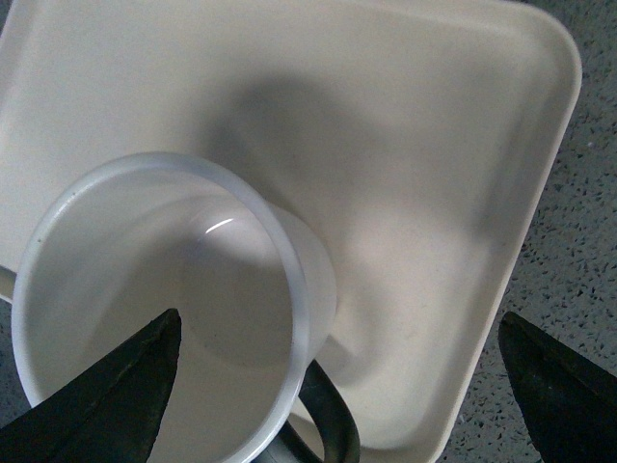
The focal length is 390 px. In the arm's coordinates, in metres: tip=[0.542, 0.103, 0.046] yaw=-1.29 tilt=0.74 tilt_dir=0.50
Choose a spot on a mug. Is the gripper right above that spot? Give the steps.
Mug: at (189, 250)
Where the gripper would land: (355, 317)
Error right in the picture ~ -0.079 m
Error up in the picture ~ 0.030 m
Picture right, in the arm's axes = (cos(yaw), sin(yaw)) = (cos(-1.29), sin(-1.29)) = (0.277, -0.961)
Picture up, in the arm's axes = (-sin(yaw), cos(yaw)) = (0.961, 0.277)
Move = error right * picture right + error up * picture up = -0.079 * (0.277, -0.961) + 0.030 * (0.961, 0.277) = (0.007, 0.084) m
Target = tip + move = (0.542, 0.103) + (0.007, 0.084) = (0.549, 0.187) m
Length of the move = sqrt(0.007**2 + 0.084**2) = 0.084 m
Lined up (within 0.02 m)? 0.084 >= 0.02, so no
